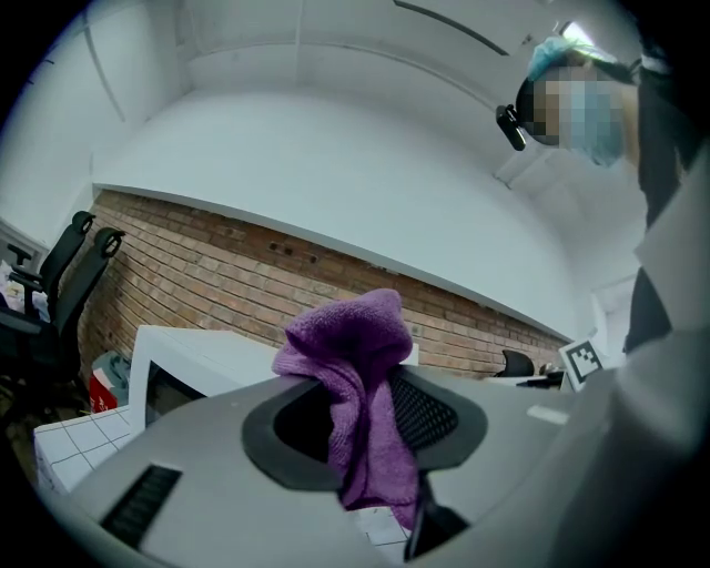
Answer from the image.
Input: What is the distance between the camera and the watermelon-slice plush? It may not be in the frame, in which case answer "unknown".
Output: unknown
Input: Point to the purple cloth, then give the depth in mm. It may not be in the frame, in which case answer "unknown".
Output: (353, 373), 93 mm
